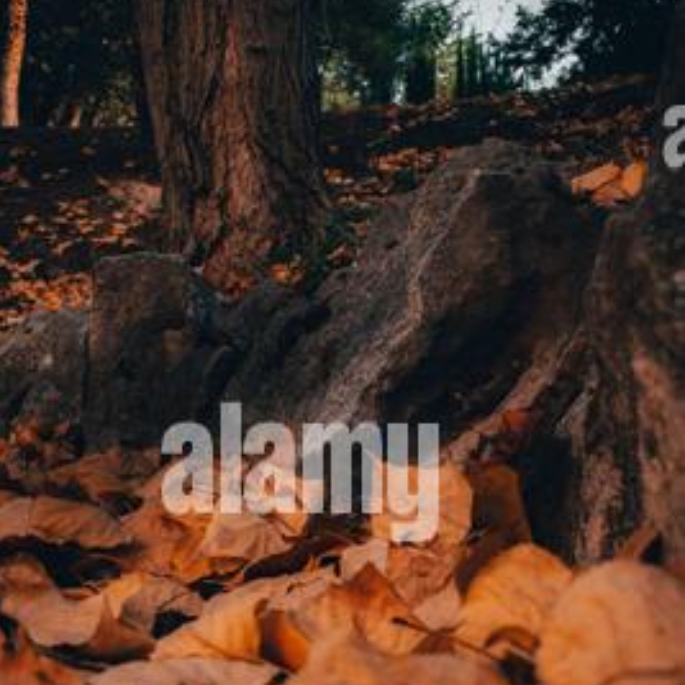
The range from the camera to the rock at (437, 301) is 2.96 m.
